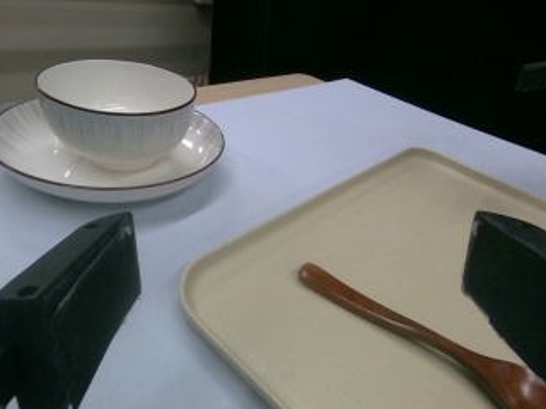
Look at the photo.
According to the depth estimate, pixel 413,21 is 123.0 centimeters from the camera.
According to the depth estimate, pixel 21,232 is 23.5 centimeters from the camera.
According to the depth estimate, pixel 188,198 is 30.2 centimeters from the camera.
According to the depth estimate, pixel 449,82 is 121.6 centimeters from the camera.
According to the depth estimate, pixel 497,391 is 19.6 centimeters from the camera.
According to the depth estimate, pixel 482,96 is 116.6 centimeters from the camera.
